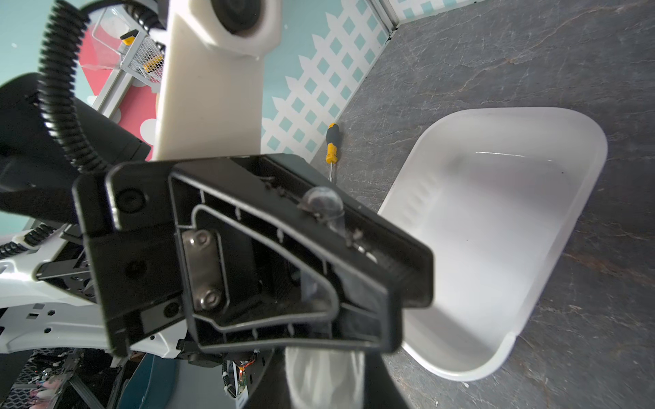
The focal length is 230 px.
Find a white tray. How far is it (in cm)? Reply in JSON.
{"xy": [492, 188], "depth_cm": 27.3}
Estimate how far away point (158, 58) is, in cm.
37.2
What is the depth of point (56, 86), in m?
0.080
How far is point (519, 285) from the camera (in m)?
0.220
